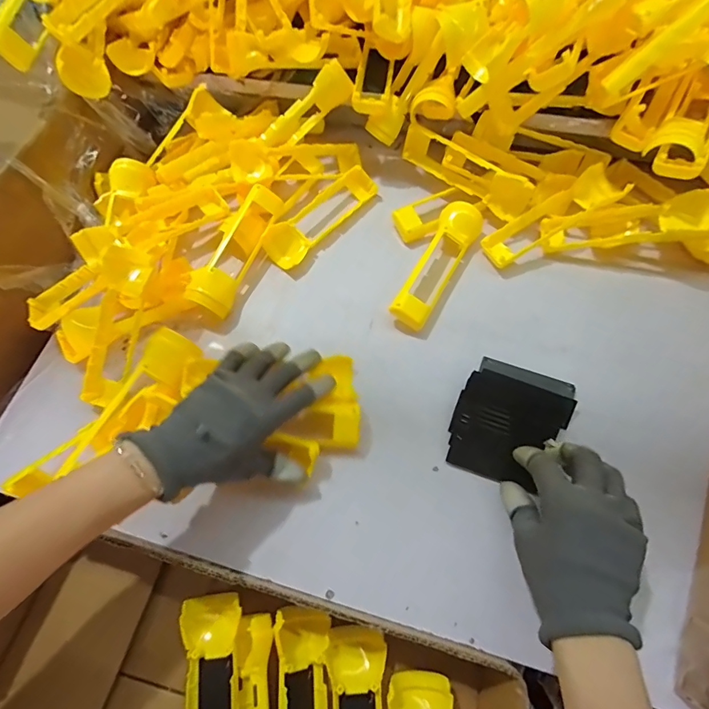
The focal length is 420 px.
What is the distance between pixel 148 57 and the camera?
1.699ft

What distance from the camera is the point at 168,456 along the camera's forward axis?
310 millimetres

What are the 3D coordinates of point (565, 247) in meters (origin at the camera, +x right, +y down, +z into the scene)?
(0.243, -0.123, 0.481)

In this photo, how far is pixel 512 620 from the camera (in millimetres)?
337

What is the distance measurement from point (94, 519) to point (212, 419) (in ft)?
0.328

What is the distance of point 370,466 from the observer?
40.4 centimetres

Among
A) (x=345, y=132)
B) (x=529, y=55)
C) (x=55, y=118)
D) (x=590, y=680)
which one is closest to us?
(x=590, y=680)

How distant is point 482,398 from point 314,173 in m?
0.356

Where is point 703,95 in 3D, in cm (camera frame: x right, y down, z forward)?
(37.9, -28.2, 45.5)

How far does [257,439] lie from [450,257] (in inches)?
12.24

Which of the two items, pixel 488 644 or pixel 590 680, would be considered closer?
pixel 590 680

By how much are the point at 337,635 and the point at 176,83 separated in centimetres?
66.6

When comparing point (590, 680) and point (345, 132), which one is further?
point (345, 132)

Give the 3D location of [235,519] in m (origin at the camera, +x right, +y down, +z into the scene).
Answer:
(-0.110, 0.153, 0.388)

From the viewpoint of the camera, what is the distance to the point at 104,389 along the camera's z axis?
1.445 ft

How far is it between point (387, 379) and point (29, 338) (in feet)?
1.326

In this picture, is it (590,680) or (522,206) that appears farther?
(522,206)

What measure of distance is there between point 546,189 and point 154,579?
59.0 centimetres

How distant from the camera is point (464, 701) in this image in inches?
14.20

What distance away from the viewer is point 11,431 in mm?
446

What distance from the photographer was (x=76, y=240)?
45.4 centimetres

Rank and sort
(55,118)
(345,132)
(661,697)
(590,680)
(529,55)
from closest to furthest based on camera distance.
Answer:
(590,680) < (661,697) < (529,55) < (55,118) < (345,132)

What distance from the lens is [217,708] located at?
35.2 centimetres
